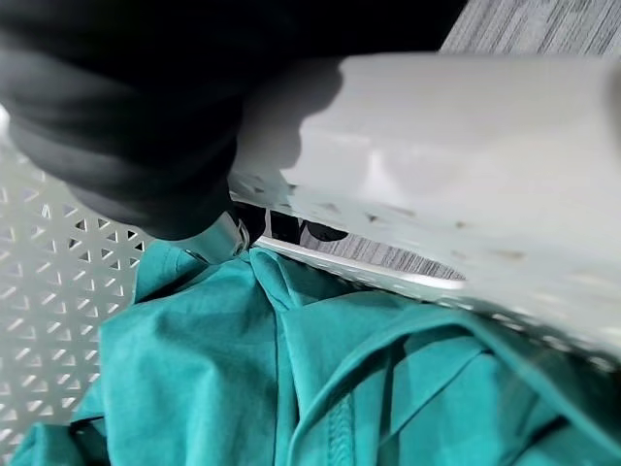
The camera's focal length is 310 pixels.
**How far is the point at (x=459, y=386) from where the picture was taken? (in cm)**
12.8 centimeters.

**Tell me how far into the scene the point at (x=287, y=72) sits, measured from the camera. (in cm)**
6.4 centimeters.

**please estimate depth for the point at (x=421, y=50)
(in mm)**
72 millimeters.

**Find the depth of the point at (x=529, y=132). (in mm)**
47 millimeters.

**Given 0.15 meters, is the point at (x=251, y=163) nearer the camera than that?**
Yes.

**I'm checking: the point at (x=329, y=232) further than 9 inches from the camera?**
No.

